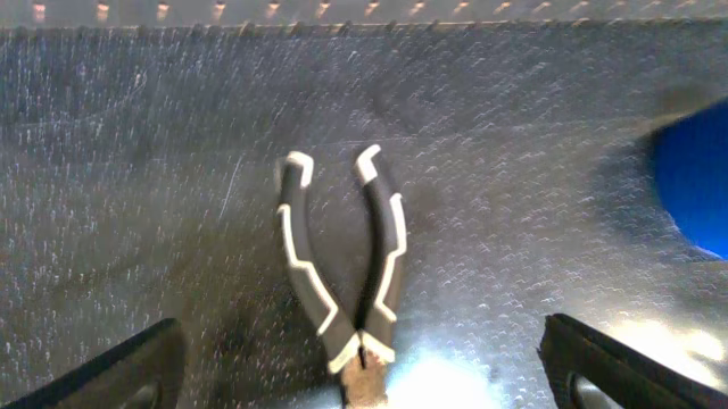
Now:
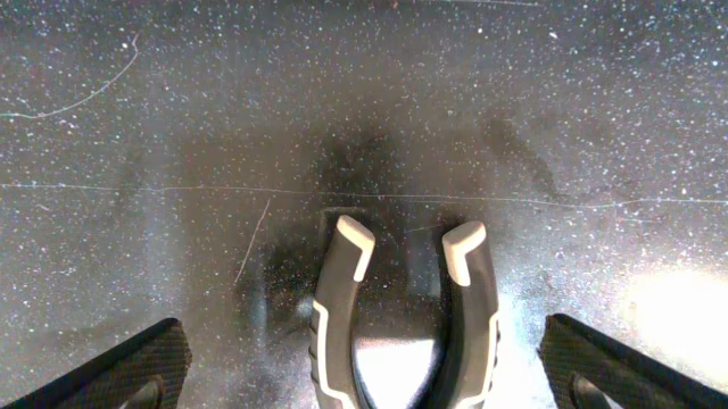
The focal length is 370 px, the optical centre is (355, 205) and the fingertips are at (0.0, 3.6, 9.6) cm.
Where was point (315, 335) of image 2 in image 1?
[281, 228]
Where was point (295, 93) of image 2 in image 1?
[251, 93]
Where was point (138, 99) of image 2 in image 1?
[147, 105]
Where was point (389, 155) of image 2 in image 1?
[315, 121]
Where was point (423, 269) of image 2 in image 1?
[350, 188]
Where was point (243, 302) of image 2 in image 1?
[228, 229]
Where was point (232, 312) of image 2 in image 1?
[220, 238]
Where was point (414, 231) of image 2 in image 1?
[338, 164]
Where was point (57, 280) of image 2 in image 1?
[82, 233]
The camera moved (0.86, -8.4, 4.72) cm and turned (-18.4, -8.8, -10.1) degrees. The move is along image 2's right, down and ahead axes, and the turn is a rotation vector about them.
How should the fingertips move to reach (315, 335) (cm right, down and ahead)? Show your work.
In image 1: (281, 228)
Lens distortion: small
Without the rotation = (281, 228) rotated by (18.4, 8.8, 10.1) degrees = (345, 99)
Disparity in y = 99 − 335 = -236 px
Pixels from centre = 99 − 205 = -106 px
Depth = (focal length × move down − pixels from centre × move ahead) / disparity = (370 × (-8.4) − (-106) × 4.72) / (-236) = (-3108 − (-500.32)) / (-236) = -2607.68 / (-236) = 11.0 cm
Right of the camera = (x − centre x) × depth / focal length = (315 − 355) × 11.0 / 370 = -1.2 cm
Down from the camera = (y − centre y) × depth / focal length = (335 − 205) × 11.0 / 370 = 3.9 cm
Offset = (right, down, depth) − fingertips = (-1.2, 3.9, 11.0) − (0.0, 3.6, 9.6) = (-1.2, 0.3, 1.4) cm
Between the fingers? maybe
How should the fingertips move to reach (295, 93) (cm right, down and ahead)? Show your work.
In image 1: (251, 93)
Lens distortion: small
Without the rotation = (251, 93) rotated by (18.4, 8.8, 10.1) degrees = (333, -65)
Disparity in y = -65 − 93 = -158 px
Pixels from centre = -65 − 205 = -270 px
Depth = (focal length × move down − pixels from centre × move ahead) / disparity = (370 × (-8.4) − (-270) × 4.72) / (-158) = (-3108 − (-1274.4)) / (-158) = -1833.6 / (-158) = 11.6 cm
Right of the camera = (x − centre x) × depth / focal length = (295 − 355) × 11.6 / 370 = -1.9 cm
Down from the camera = (y − centre y) × depth / focal length = (93 − 205) × 11.6 / 370 = -3.5 cm
Offset = (right, down, depth) − fingertips = (-1.9, -3.5, 11.6) − (0.0, 3.6, 9.6) = (-1.9, -7.1, 2.0) cm
Between the fingers? no
